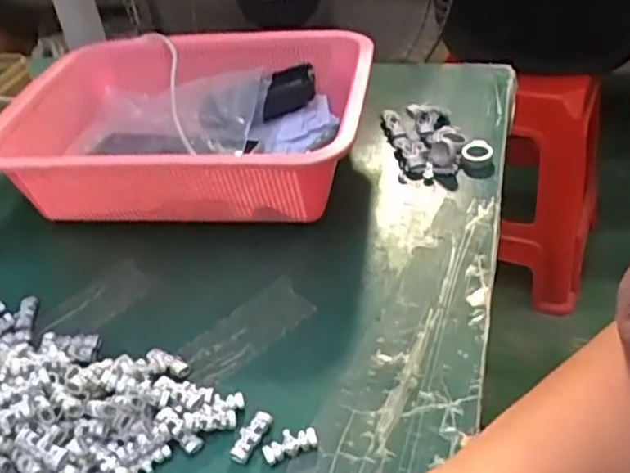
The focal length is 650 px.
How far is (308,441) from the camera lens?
35.8 centimetres

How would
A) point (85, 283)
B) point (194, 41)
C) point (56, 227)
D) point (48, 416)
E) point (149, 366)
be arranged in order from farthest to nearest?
1. point (194, 41)
2. point (56, 227)
3. point (85, 283)
4. point (149, 366)
5. point (48, 416)

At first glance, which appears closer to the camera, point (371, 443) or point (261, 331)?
point (371, 443)

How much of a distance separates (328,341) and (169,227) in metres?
0.17

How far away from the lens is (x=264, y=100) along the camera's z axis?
56.1 cm

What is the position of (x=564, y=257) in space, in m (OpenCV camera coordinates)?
(0.513, 0.043, 1.342)

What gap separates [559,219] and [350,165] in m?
0.84

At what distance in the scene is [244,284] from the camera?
1.535 feet

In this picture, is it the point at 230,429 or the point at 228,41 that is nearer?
the point at 230,429

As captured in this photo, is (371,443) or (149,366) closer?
(371,443)

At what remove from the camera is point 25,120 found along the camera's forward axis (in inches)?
21.85

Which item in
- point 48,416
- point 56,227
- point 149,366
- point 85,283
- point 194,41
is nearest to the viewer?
point 48,416

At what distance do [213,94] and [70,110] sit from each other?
14.8 cm

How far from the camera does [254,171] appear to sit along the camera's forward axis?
1.463 ft

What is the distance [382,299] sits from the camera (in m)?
0.44

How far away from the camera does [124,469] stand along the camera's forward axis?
1.141ft

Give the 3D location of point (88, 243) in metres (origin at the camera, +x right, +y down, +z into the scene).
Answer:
(-0.182, 0.006, 0.523)

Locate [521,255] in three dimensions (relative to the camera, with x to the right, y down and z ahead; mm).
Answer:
(418, 39, 1318)

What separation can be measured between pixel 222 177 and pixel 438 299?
6.80 inches

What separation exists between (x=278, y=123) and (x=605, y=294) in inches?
40.49

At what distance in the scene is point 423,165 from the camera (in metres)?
0.55

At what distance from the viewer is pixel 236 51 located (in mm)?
608

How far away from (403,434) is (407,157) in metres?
0.27
